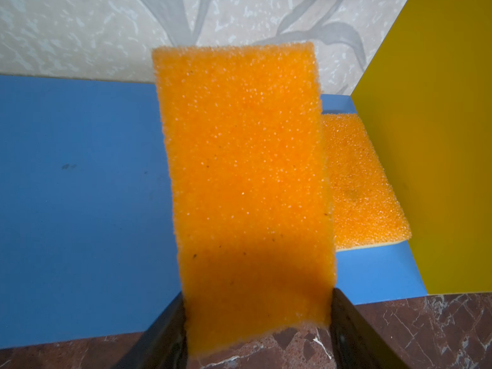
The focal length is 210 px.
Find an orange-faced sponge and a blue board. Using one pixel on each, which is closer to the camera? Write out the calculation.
Orange-faced sponge: at (240, 103), depth ≈ 8.5 cm
Blue board: at (70, 267), depth ≈ 13.5 cm
Depths: 8.5 < 13.5
Closer to the camera: orange-faced sponge
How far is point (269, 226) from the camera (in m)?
0.084
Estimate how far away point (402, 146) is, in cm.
17.9
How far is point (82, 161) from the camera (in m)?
0.169
